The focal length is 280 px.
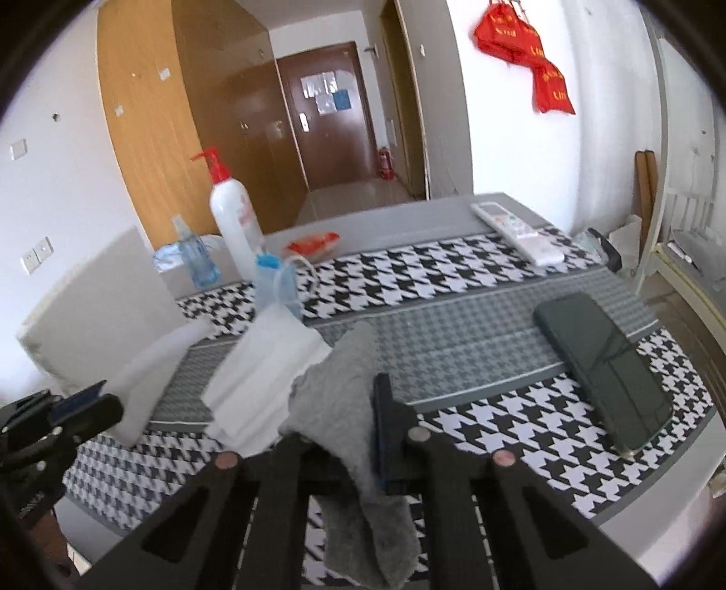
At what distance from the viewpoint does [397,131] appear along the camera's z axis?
245.7 cm

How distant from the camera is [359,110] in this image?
2928 millimetres

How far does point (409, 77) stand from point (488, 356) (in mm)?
2697

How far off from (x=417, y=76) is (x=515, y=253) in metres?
1.808

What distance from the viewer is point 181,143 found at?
994 millimetres

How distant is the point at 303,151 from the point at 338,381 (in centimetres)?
386.7

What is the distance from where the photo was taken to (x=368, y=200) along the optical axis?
112.30 inches

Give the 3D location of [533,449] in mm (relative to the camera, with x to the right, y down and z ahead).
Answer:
(113, 94, 142)

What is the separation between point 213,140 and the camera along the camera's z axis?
1155 mm

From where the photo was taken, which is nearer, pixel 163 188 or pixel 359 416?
pixel 359 416

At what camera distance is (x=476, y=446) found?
0.512 ft

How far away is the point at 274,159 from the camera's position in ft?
7.382

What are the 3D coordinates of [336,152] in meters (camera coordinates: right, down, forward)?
(-0.358, -2.086, 3.291)

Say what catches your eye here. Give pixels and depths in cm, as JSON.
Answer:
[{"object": "grey sock", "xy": [345, 386], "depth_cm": 9.5}, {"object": "houndstooth counter", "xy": [454, 281], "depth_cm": 29.4}]

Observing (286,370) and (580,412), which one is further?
(286,370)

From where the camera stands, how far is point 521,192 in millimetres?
1184

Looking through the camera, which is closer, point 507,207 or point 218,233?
point 507,207

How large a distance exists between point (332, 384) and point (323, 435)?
2.3 centimetres
